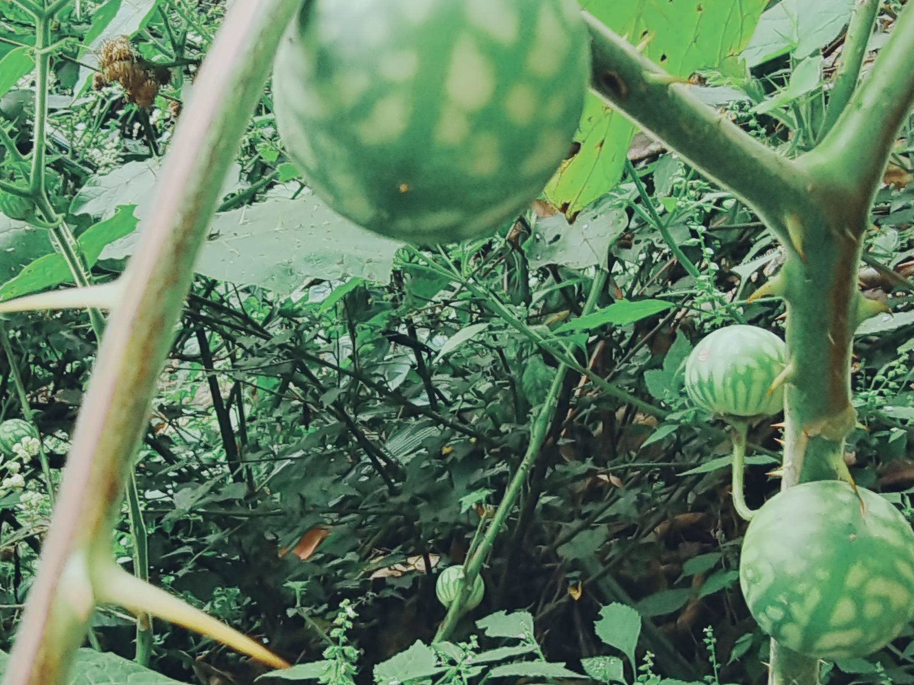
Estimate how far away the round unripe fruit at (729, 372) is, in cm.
36.4
